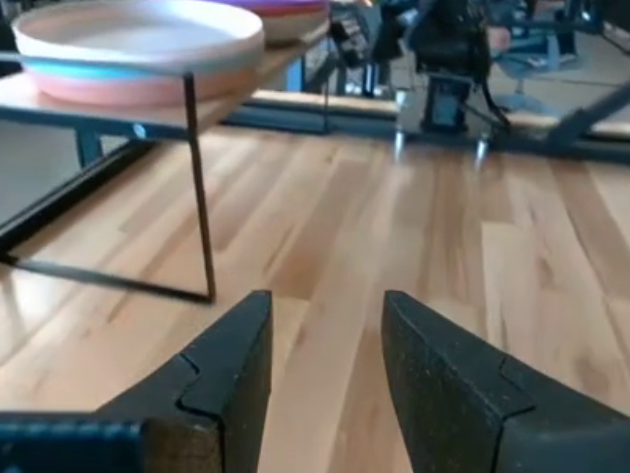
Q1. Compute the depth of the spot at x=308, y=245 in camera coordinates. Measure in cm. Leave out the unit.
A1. 47.4

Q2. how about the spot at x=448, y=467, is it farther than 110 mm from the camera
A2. nope

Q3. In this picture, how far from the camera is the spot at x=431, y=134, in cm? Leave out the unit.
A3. 69.9

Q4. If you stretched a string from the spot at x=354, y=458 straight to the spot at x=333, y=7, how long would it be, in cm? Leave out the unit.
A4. 47.6

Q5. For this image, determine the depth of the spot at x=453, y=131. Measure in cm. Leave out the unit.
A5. 69.7

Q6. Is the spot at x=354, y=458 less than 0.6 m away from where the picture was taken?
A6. yep

